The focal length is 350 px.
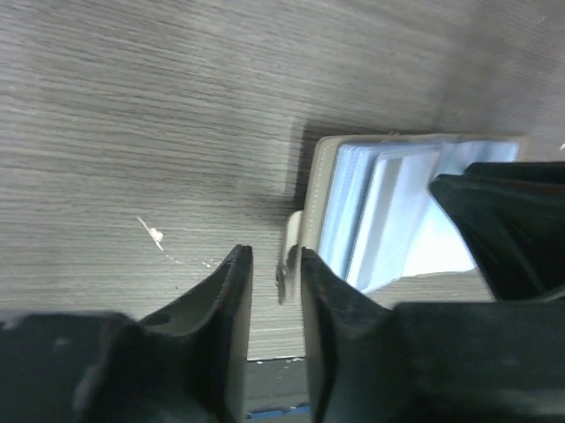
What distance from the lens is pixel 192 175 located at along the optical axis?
0.17 meters

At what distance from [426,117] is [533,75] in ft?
0.24

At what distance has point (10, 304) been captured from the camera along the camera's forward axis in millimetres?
174

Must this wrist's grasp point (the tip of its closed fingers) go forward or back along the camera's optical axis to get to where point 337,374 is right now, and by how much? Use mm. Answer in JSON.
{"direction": "back", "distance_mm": 87}

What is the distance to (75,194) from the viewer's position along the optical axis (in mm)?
159

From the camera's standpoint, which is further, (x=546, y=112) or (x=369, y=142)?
(x=546, y=112)

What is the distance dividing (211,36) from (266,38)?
0.95 inches

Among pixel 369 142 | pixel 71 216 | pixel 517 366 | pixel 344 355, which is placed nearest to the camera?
pixel 517 366

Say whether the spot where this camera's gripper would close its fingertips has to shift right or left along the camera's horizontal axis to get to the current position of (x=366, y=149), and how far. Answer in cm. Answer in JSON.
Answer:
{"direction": "right", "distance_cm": 4.5}

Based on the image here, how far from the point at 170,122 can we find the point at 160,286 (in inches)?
3.69

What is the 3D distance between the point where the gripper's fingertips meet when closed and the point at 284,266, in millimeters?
68

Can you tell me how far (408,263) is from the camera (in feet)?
0.76

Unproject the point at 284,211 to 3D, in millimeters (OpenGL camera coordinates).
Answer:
(1, 1, -198)

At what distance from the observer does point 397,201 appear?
0.649ft

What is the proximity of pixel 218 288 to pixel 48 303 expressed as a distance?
0.14 metres

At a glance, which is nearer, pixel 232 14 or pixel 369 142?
pixel 232 14

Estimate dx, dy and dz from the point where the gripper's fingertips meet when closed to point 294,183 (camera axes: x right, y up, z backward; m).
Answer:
(0.009, 0.035, -0.042)

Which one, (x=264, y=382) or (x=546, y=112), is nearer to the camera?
(x=546, y=112)

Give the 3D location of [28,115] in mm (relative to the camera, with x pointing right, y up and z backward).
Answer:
(-104, 40, -140)

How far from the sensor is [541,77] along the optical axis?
8.18 inches

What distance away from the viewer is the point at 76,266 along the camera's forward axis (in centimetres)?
17.5

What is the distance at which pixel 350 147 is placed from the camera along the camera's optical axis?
174 mm

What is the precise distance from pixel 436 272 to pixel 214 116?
0.20 metres

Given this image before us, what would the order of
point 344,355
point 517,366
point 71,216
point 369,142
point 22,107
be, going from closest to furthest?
point 517,366
point 344,355
point 22,107
point 71,216
point 369,142

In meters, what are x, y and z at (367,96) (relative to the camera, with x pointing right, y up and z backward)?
(0.044, 0.061, -0.180)

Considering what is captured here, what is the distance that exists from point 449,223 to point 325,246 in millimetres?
94

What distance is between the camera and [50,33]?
0.13 metres
